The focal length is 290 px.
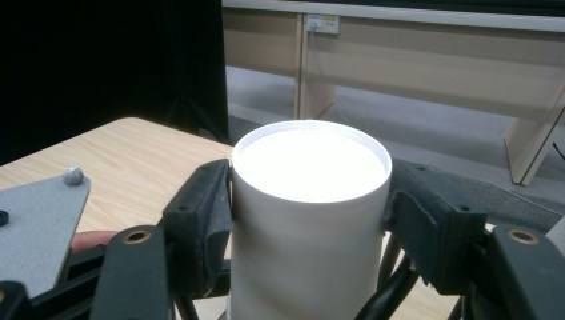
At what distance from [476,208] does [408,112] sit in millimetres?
2021

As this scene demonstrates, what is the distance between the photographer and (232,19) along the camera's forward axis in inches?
64.69

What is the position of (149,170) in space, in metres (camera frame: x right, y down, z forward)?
(-0.161, 0.010, 0.353)

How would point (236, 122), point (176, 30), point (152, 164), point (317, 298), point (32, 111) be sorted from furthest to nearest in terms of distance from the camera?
point (236, 122) > point (176, 30) > point (32, 111) > point (152, 164) > point (317, 298)

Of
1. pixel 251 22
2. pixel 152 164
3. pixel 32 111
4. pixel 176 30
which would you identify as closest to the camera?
pixel 152 164

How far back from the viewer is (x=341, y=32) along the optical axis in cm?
139.5

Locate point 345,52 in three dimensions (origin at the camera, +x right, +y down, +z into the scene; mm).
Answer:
(320, -540, 1432)

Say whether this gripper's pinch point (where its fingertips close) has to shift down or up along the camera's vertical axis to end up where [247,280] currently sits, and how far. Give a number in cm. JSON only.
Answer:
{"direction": "down", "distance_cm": 3.1}

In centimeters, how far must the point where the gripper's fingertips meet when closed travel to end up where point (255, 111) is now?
196.5

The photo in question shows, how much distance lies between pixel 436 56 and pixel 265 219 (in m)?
1.386

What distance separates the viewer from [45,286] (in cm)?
6.4

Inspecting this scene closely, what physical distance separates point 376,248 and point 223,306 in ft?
0.519

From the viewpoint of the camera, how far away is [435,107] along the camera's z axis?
6.453 ft

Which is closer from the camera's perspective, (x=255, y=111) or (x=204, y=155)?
(x=204, y=155)

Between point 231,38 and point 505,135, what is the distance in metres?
1.672

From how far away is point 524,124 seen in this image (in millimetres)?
1385

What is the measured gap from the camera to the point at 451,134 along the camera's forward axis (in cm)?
166.1

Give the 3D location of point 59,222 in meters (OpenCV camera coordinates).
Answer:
(-0.063, 0.017, 0.082)

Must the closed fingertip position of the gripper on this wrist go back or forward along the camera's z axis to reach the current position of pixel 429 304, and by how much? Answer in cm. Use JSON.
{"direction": "forward", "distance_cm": 10.6}

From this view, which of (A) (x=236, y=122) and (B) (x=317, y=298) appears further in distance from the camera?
(A) (x=236, y=122)

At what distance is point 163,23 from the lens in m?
1.219

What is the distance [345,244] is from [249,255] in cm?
3.0

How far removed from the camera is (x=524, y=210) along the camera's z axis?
115.3 centimetres

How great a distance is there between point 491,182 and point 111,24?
5.823ft

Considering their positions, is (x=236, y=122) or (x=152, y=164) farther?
(x=236, y=122)

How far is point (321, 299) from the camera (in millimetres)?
87

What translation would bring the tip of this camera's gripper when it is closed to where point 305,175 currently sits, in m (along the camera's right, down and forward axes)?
(-0.002, -0.004, -0.025)
